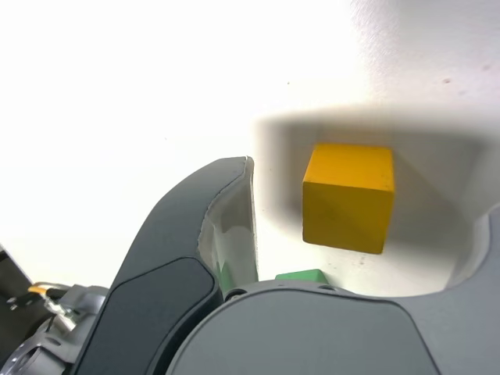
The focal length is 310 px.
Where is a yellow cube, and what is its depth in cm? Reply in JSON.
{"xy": [348, 187], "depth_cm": 13.7}
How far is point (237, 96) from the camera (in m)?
0.172
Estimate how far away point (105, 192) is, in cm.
26.6
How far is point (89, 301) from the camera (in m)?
0.374
